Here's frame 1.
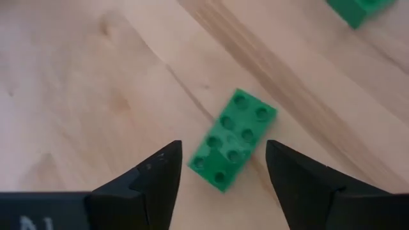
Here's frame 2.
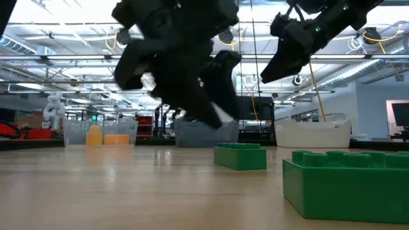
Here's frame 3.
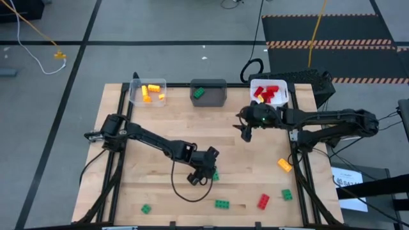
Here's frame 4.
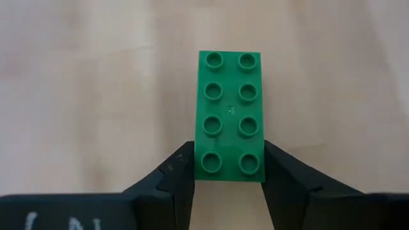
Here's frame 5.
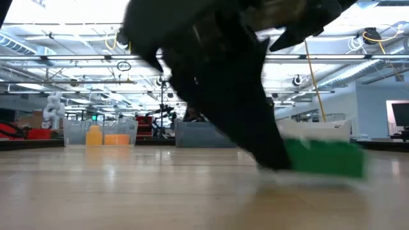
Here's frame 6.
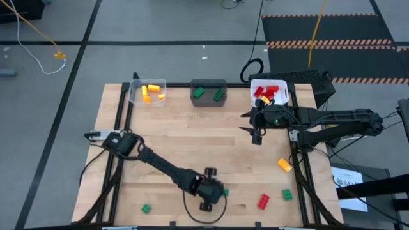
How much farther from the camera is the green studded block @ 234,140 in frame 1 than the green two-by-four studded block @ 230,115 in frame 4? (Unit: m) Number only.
0.040
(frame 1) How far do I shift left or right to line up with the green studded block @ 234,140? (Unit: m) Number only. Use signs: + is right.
0.008
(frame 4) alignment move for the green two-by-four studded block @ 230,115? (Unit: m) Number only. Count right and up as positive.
0.001, 0.025
